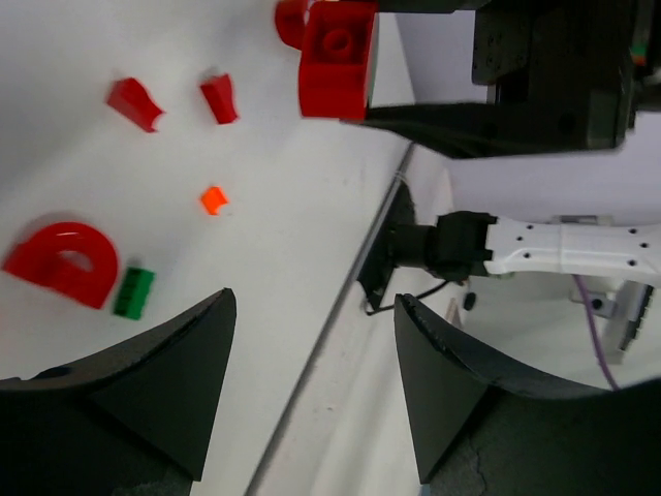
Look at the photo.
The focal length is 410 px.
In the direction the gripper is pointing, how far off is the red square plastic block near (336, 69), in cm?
10.1 cm
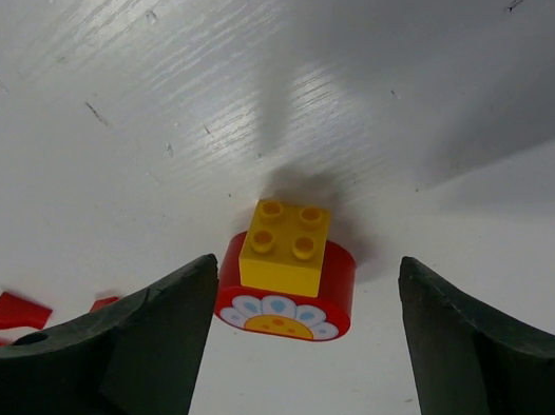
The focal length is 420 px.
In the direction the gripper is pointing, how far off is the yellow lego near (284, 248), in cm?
1.1 cm
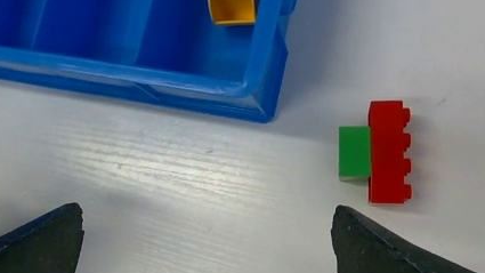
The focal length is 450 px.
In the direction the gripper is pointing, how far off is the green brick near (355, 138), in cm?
10.8 cm
